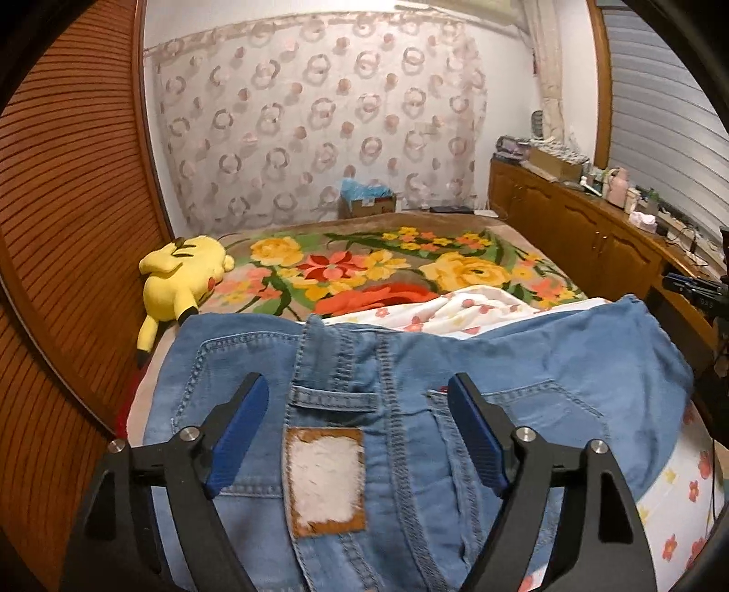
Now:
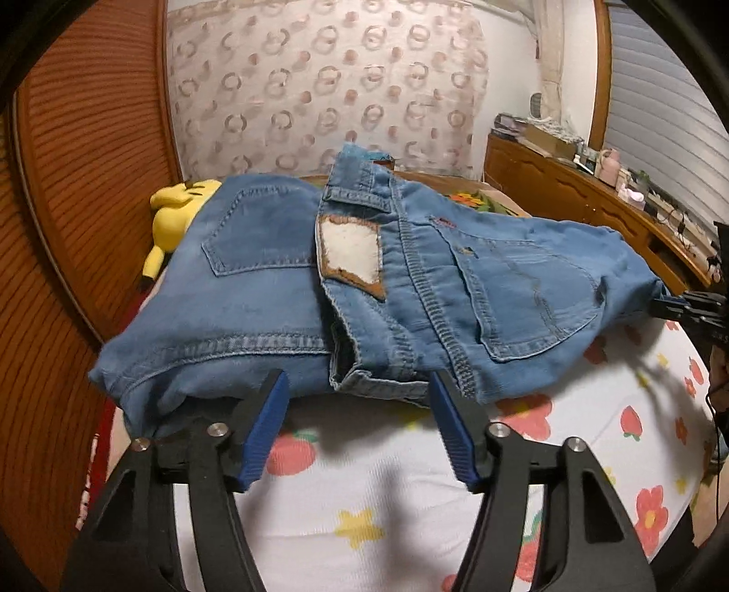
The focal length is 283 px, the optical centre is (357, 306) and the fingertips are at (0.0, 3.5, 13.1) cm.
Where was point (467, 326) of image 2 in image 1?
[451, 546]
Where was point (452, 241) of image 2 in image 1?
[450, 439]
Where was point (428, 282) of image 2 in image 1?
[416, 508]
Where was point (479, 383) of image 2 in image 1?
out of view
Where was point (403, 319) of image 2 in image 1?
[382, 552]
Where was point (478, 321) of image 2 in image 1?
[464, 543]
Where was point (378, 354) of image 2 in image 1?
out of view
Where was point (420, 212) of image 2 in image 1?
[417, 385]
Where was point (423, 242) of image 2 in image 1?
[416, 447]
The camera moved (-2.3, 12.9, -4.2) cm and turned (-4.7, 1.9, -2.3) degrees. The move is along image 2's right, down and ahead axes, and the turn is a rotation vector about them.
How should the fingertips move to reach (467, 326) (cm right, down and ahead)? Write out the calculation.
Same point in image 1: (451, 546)
Lens distortion: too large to triangulate
Estimated depth ≈ 17.2 cm
Right of the camera ≈ 7.0 cm
Down from the camera ≈ 1.3 cm
Offset = (right, down, depth) - fingertips = (7.0, 1.3, 17.2) - (0.0, 3.5, 13.1) = (7.0, -2.2, 4.1) cm
Is that point where the fingertips would close? no
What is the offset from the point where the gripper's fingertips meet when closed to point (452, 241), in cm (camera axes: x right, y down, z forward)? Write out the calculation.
Same point in image 1: (450, 439)
Lens distortion: too large to triangulate
Estimated depth ≈ 22.3 cm
Right of the camera ≈ 7.9 cm
Down from the camera ≈ -5.5 cm
Offset = (right, down, depth) - fingertips = (7.9, -5.5, 22.3) - (0.0, 3.5, 13.1) = (7.9, -9.0, 9.2) cm
Is that point where the fingertips would close? no
